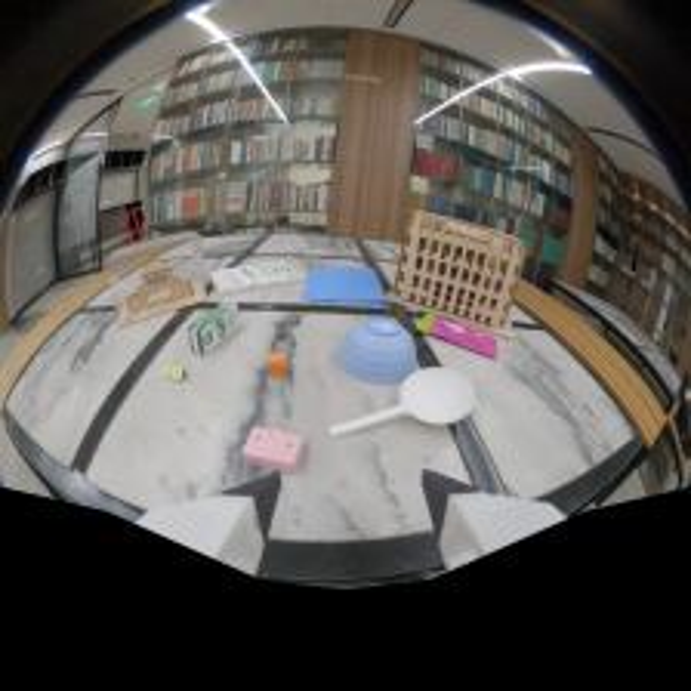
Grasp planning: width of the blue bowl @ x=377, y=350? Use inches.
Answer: roughly 5.1 in
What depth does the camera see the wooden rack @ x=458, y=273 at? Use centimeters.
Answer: About 66.8 cm from the camera.
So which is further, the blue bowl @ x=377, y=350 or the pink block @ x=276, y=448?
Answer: That would be the blue bowl.
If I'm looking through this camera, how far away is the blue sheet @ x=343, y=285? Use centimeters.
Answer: I'd say 81.4 cm.
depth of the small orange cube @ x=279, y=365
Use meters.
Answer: Roughly 0.430 m from the viewpoint.
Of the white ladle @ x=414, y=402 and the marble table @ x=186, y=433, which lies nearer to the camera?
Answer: The marble table is closer.
